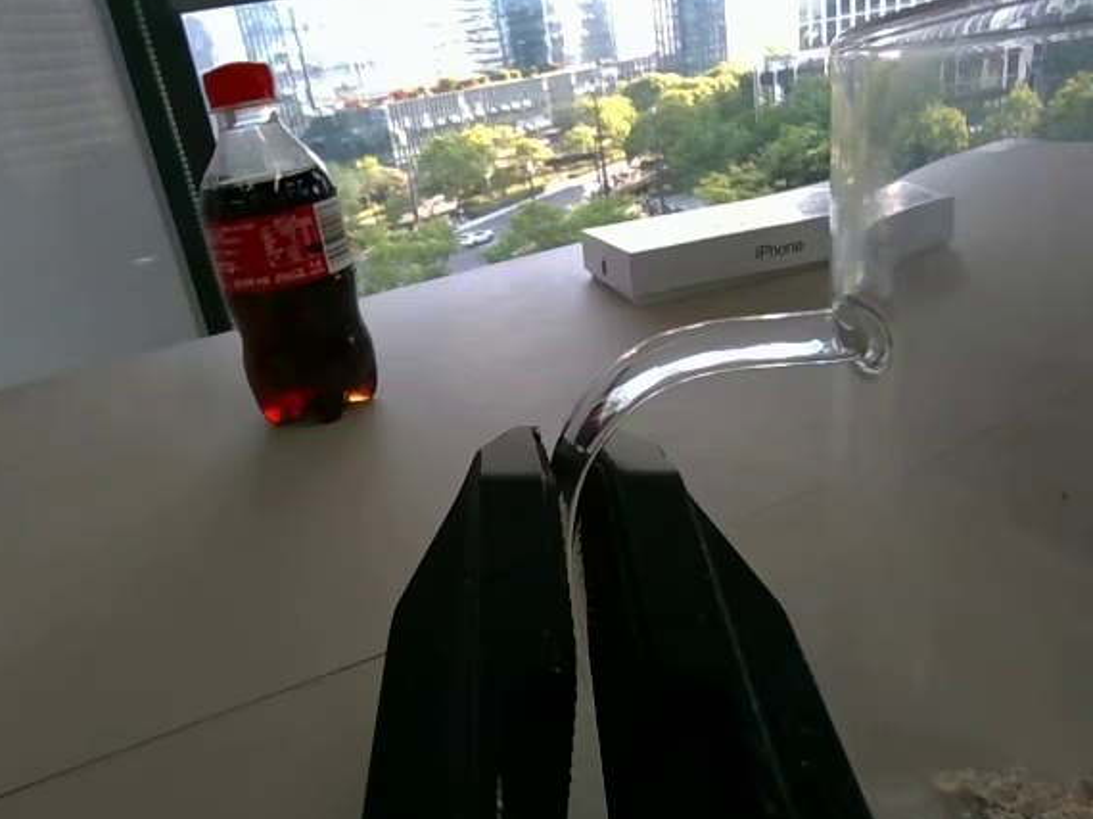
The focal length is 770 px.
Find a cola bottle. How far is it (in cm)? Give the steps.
Location: (273, 211)
Edge pixels: (237, 64), (320, 421)
Apparent span = √((320 - 237)² + (421 - 64)²) = 367 px
Actual span ≈ 15.6 cm
Distance from the camera = focal length · actual span / apparent span = 770 · 15.6 / 367 = 32.7 cm
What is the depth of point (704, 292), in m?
0.43
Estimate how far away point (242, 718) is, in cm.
17.5
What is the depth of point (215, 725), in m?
0.17
